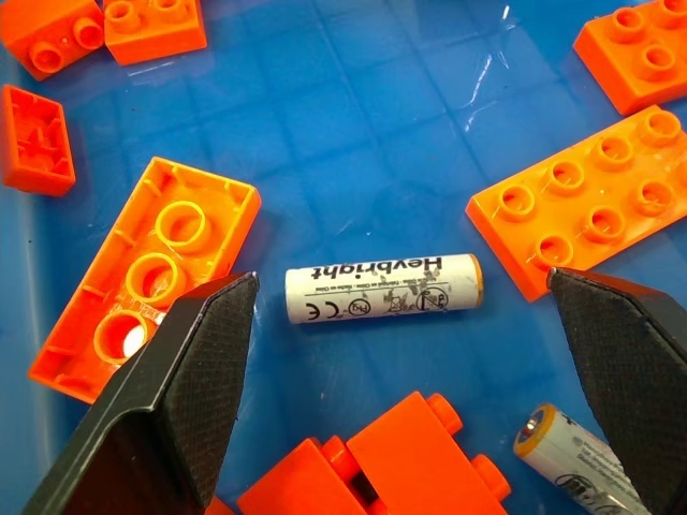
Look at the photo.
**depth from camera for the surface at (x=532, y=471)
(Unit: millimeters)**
approximately 99 mm

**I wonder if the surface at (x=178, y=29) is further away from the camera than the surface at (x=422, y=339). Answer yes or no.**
yes

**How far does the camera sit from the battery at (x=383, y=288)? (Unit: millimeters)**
approximately 105 mm

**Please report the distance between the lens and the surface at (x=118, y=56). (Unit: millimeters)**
approximately 145 mm

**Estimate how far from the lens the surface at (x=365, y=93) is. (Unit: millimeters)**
approximately 142 mm

